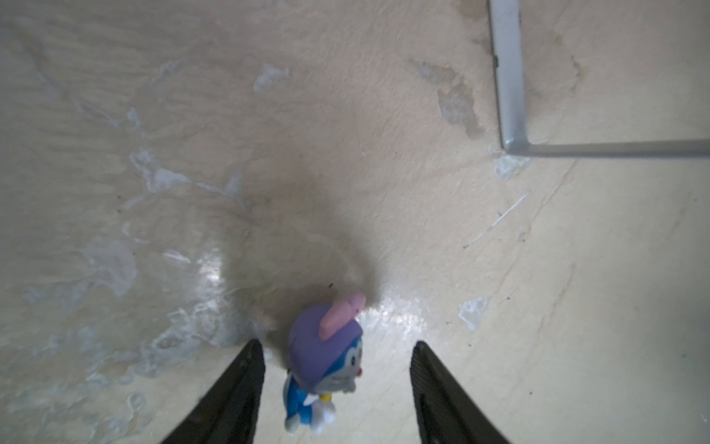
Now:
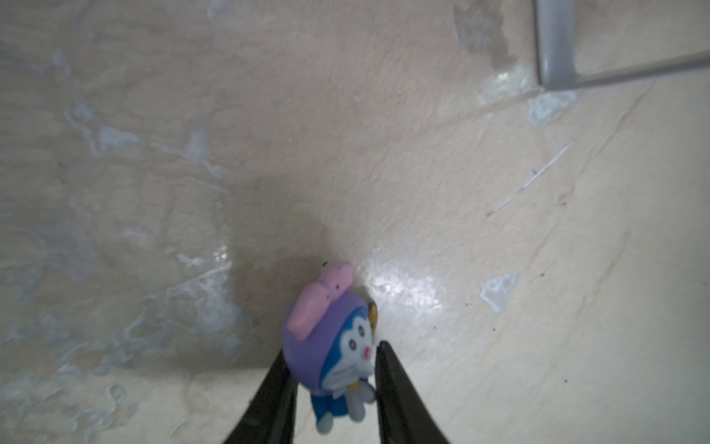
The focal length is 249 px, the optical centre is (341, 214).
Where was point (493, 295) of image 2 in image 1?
[469, 315]
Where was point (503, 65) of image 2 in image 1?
[474, 134]
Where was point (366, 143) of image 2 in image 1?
[369, 188]
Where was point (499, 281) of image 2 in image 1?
[473, 303]
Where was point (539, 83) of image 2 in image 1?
[501, 148]
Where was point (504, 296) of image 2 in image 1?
[477, 316]
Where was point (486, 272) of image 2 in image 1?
[463, 295]
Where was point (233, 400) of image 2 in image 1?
hidden
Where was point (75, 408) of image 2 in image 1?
[96, 416]
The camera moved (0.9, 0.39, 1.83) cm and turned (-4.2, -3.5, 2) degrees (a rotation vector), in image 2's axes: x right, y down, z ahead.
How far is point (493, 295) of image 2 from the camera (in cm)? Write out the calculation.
Same point in image 1: (469, 315)
Lens distortion: small
Without the rotation = (469, 315) rotated by (4.2, 3.5, -2) degrees = (488, 293)
Shift in x = 488 − 493 = -5 px, too small to triangulate
Depth by eye ≈ 10.6 cm
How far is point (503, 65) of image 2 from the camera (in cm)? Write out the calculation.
Same point in image 1: (474, 134)
Lens distortion: small, but non-square pixels can throw off triangulation
Depth by eye ≈ 8.1 cm
